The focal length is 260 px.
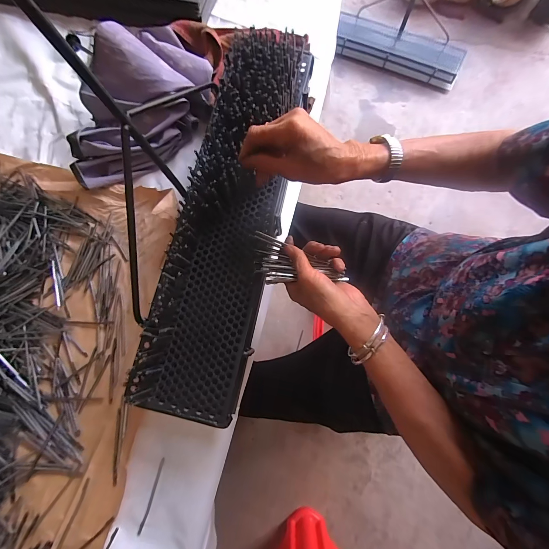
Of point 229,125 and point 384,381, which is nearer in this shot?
point 384,381

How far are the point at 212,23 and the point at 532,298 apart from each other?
2.501 feet

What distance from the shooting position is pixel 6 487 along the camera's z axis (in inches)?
15.71

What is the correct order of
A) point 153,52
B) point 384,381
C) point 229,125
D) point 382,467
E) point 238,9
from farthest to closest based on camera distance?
point 382,467
point 238,9
point 153,52
point 229,125
point 384,381

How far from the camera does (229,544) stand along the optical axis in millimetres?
813

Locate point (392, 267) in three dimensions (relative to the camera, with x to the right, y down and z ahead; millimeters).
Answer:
(214, -13, 476)

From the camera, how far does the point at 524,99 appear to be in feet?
3.885

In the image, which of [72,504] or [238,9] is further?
[238,9]

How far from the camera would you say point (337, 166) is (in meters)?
0.300

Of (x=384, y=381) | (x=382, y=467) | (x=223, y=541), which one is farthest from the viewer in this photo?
(x=382, y=467)

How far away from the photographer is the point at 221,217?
0.395 meters

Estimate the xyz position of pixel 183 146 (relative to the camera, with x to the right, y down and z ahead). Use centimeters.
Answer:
(-17.9, -25.0, 51.6)

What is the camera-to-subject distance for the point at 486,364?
25.0 centimetres

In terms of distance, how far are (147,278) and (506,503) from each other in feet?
1.669

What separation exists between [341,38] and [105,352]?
5.042ft

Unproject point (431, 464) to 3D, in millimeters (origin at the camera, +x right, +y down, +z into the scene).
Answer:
(168, 203, 282)

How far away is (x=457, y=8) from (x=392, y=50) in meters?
0.398

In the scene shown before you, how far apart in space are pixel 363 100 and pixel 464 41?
527 mm

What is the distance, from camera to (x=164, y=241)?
18.17 inches

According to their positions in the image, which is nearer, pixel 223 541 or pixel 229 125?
pixel 229 125

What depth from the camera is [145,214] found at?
0.473 metres

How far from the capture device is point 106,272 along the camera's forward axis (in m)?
0.477

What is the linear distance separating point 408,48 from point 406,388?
1.545m
